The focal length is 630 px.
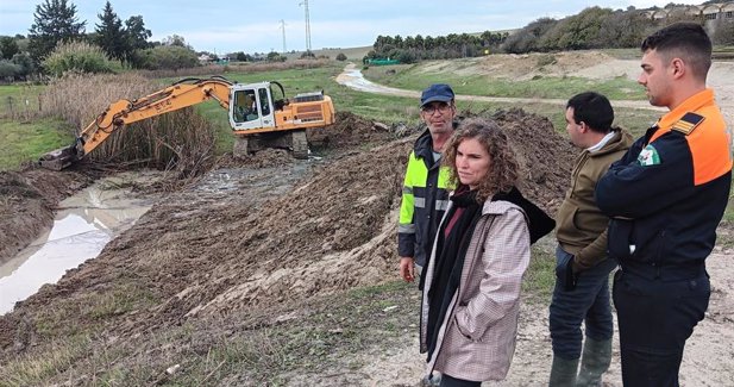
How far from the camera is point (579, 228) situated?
10.3ft

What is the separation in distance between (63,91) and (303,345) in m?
22.6

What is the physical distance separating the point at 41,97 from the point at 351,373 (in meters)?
24.7

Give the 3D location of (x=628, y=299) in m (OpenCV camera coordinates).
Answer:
(1.04, 0.42, 2.51)

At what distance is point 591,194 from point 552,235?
14.5ft

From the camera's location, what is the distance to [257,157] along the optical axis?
17.6 m

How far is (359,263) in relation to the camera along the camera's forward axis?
7027mm

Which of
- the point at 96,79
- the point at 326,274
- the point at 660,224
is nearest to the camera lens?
the point at 660,224

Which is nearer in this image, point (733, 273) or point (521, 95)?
point (733, 273)

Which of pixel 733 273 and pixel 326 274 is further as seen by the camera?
pixel 326 274

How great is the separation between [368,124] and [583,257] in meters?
18.1

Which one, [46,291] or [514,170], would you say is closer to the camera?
[514,170]

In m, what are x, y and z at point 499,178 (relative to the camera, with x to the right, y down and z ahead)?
(0.57, -0.07, 2.71)

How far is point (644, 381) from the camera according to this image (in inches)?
101

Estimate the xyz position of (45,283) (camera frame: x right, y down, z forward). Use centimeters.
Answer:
(-532, 150, 1043)

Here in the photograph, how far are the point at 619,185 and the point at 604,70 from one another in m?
28.5

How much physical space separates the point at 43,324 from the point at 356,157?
21.3 ft

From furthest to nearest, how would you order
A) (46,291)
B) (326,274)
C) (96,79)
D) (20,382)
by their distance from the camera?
1. (96,79)
2. (46,291)
3. (326,274)
4. (20,382)

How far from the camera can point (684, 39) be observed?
2367 millimetres

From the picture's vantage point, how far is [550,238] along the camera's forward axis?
7234 millimetres

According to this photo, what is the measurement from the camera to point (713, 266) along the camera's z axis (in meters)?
6.21

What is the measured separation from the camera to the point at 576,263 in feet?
10.2

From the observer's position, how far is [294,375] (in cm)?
419
